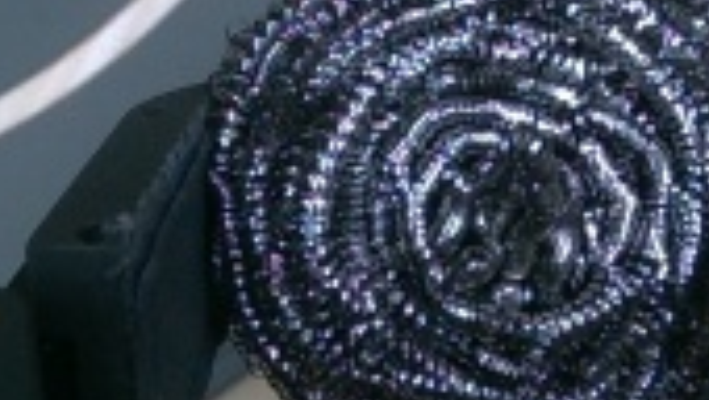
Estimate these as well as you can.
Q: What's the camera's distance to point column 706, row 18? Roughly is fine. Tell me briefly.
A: The camera is 0.08 m from point column 706, row 18.
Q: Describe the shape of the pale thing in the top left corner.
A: It is a thin, gently curved strip.
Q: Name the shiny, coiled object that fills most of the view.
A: It is a metal scourer, like the steel ones used for scrubbing pans.
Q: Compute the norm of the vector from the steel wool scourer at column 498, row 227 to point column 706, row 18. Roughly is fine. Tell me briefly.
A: About 0.03 m.
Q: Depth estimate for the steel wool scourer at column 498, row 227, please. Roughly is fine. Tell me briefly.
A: The depth is 0.08 m.
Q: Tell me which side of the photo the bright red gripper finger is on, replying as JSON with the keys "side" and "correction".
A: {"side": "left", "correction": "The gripper finger is black or very dark, not bright red."}
